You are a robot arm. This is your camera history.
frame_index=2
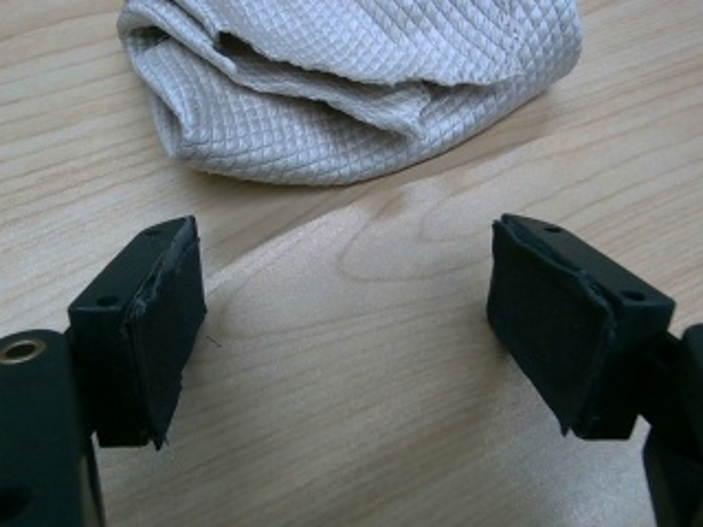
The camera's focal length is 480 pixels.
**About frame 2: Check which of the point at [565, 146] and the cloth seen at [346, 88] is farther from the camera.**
point at [565, 146]

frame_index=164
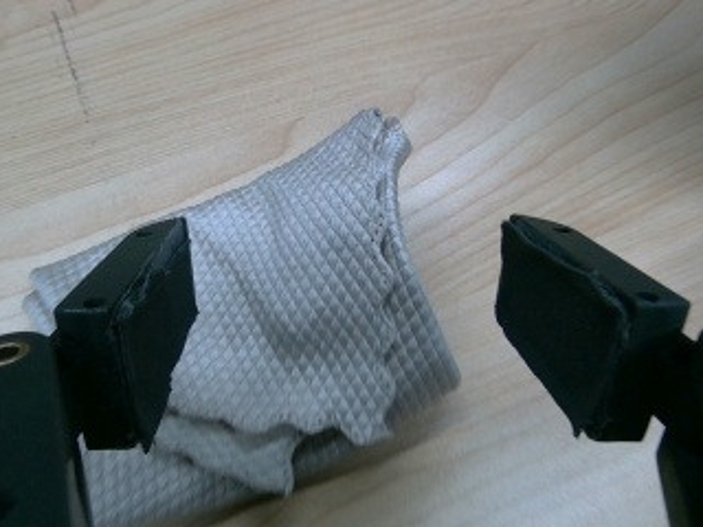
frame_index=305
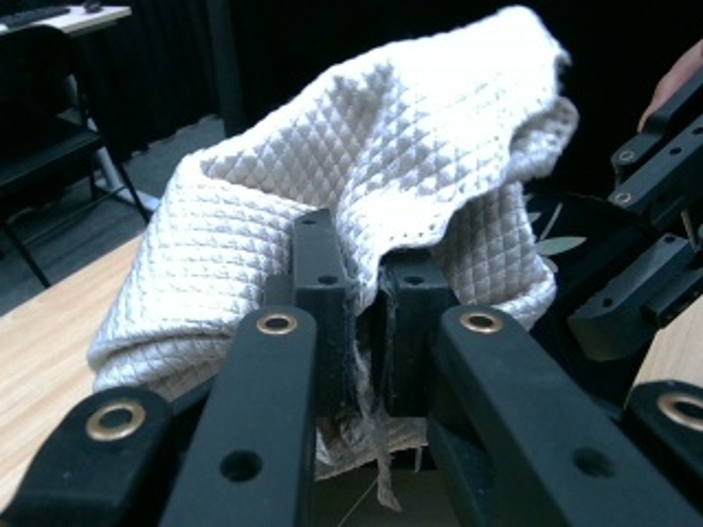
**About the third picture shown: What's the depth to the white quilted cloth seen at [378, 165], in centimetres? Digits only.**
10.3

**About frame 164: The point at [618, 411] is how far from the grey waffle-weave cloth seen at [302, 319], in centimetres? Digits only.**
6.8

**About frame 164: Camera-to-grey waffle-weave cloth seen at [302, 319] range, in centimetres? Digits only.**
11.6

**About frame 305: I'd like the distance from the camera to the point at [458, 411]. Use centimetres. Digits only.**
7.7

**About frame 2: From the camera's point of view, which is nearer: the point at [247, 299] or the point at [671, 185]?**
point at [247, 299]

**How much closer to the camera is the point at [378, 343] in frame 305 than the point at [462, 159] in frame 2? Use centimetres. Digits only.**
3.5

